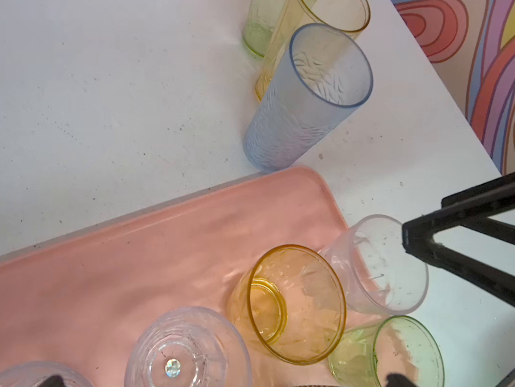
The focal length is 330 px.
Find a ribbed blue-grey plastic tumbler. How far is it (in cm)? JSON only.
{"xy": [323, 78], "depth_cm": 33.4}
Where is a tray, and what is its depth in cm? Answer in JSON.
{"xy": [65, 304], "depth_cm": 27.9}
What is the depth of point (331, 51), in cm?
30.8
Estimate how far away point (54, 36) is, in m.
0.373
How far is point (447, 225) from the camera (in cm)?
17.4
